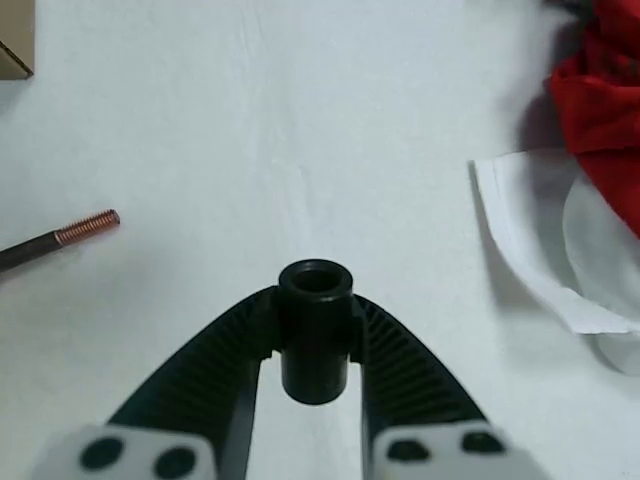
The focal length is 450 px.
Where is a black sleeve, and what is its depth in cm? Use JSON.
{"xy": [315, 350], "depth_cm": 12.4}
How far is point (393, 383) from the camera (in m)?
0.095
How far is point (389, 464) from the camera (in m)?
0.072
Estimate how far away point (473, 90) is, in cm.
26.4
